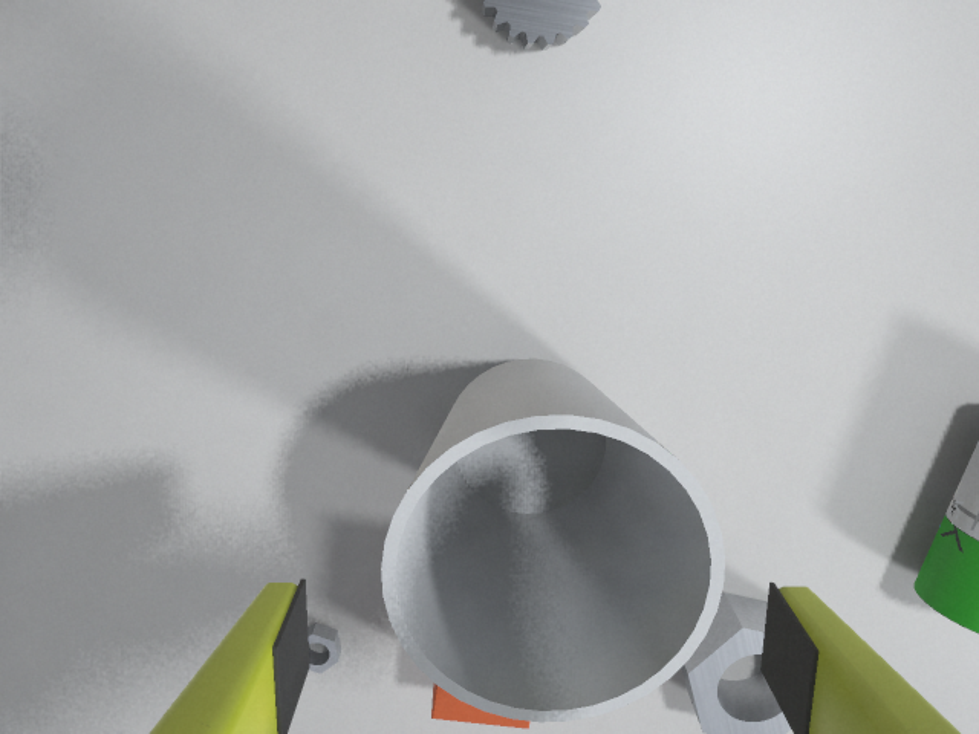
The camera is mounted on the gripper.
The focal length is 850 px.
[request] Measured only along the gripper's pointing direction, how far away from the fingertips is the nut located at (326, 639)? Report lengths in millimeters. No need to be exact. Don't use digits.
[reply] one hundred five millimetres
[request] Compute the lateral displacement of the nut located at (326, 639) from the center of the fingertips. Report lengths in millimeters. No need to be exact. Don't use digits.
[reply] fifty-nine millimetres left
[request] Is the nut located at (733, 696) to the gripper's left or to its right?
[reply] right
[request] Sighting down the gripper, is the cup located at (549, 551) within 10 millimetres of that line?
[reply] no
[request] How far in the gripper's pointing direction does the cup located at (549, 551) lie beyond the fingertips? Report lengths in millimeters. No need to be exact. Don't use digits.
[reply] eighty-eight millimetres
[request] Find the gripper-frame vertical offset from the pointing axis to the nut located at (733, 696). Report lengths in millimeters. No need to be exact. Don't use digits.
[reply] ninety-one millimetres down
